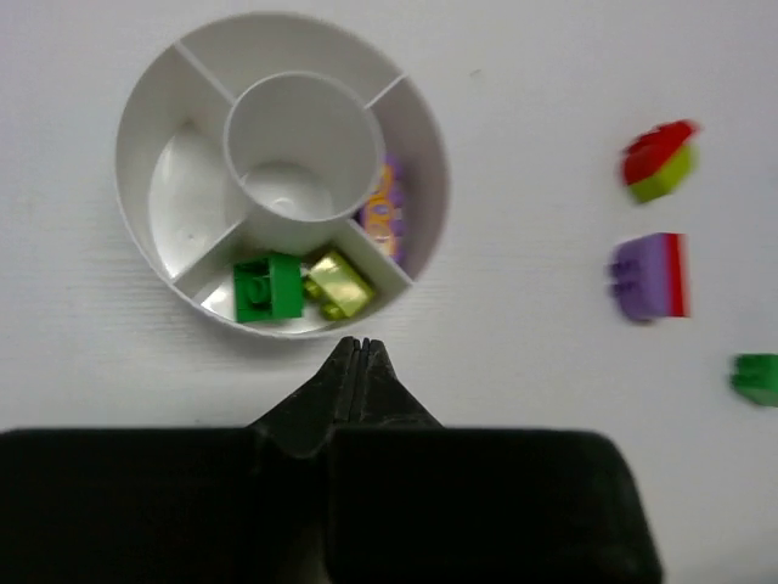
Reading the picture like a line of English text, which of the lime-green brick seen at (676, 169) or the green cube seen at (269, 280) would you reach last?
The lime-green brick.
If the arm picks up objects in order from the right of the image to the left, which does it grab first, the purple brick seen at (638, 268) or the green cube seen at (269, 280)?
The purple brick.
Hit the lime-green brick seen at (676, 169) sideways toward the farthest side edge of the frame. Which way is that, left or right?
Left.
In a depth visualization where nearer surfaces are drawn brighter, which would appear brighter, the green cube seen at (269, 280) or the purple brick seen at (638, 268)?
The green cube.
With +z pointing forward from the camera, does the lime-green brick seen at (676, 169) have the lesser z coordinate compared with the green cube seen at (269, 280)?
No.
